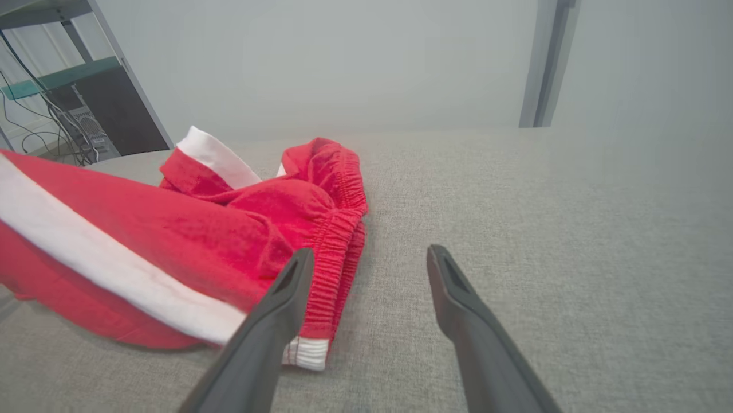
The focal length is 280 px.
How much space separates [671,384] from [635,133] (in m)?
0.293

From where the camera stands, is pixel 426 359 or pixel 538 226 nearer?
pixel 426 359

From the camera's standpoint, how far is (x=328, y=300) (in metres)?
0.135

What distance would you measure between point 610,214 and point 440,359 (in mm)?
170

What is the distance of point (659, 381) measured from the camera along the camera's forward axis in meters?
0.119

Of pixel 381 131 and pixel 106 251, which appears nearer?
pixel 106 251

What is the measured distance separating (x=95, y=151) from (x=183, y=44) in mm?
823

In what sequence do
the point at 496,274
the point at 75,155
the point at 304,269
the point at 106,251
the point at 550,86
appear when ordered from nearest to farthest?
1. the point at 304,269
2. the point at 106,251
3. the point at 496,274
4. the point at 550,86
5. the point at 75,155

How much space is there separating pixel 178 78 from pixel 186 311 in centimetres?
80.2

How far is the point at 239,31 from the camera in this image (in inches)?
23.58

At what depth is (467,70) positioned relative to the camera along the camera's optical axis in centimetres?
57.5

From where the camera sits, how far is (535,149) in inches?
11.43

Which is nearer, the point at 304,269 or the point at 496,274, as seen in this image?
the point at 304,269

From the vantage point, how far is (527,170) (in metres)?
0.257

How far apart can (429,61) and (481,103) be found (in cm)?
14.7

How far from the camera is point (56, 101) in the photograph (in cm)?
95.4

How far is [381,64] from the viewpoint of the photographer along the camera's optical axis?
1.958 feet

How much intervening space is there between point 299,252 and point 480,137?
310 millimetres

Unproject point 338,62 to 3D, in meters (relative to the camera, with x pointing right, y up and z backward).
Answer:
(-0.062, 0.363, -0.610)

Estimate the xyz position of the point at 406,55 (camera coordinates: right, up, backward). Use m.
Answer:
(0.084, 0.359, -0.579)

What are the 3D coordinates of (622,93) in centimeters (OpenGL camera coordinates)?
(52.3, 27.6, -55.1)

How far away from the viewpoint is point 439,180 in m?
0.258

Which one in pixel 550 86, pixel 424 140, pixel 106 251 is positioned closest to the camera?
pixel 106 251
